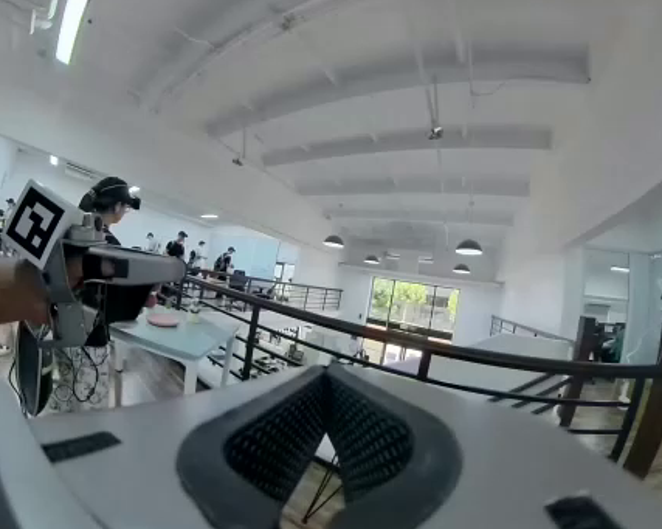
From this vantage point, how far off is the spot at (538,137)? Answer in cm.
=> 249.7 centimetres.
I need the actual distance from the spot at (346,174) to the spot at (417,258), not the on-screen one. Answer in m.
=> 3.222 metres.
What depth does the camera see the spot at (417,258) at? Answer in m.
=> 6.576 metres.
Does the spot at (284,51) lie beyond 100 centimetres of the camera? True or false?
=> True.
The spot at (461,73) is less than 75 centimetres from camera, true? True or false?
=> False.
